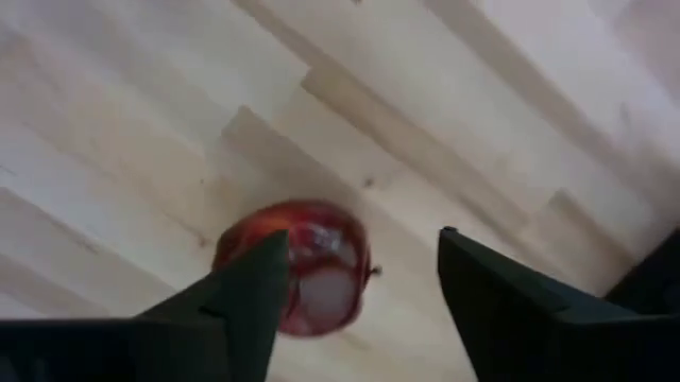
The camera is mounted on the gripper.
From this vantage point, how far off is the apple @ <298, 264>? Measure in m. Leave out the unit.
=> 0.17
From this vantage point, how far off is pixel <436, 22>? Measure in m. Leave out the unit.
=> 0.21
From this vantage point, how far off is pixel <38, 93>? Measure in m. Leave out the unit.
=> 0.21
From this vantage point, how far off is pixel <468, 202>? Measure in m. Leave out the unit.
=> 0.23
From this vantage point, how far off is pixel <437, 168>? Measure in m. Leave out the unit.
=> 0.23
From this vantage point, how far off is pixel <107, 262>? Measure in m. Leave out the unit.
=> 0.24
